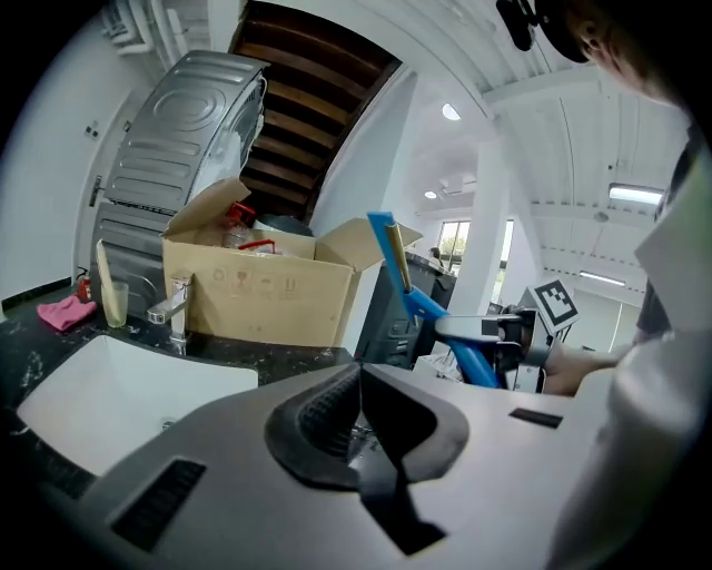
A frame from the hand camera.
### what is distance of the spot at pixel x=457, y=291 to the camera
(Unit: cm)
117.1

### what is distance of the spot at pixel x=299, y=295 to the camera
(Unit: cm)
43.4

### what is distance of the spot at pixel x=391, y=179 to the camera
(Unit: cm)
75.7

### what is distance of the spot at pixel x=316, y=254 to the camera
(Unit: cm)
90.6

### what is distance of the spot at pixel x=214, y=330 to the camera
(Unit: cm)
37.6

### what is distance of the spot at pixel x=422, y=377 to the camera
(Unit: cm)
7.8

